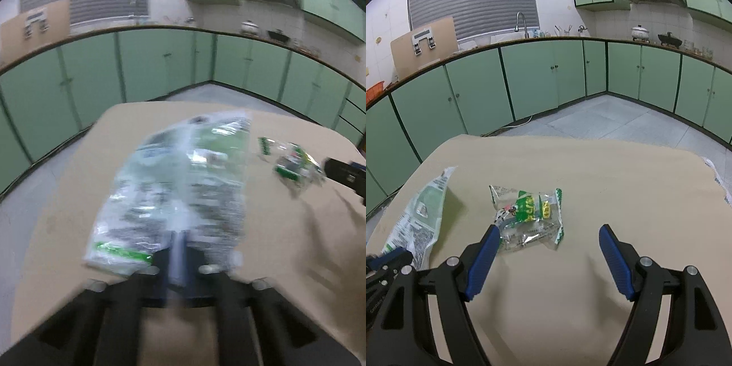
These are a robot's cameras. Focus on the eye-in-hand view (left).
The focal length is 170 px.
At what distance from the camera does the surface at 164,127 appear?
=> 227 mm
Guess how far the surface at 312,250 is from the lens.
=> 112 mm
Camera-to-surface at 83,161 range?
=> 180 mm
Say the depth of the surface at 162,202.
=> 123 mm
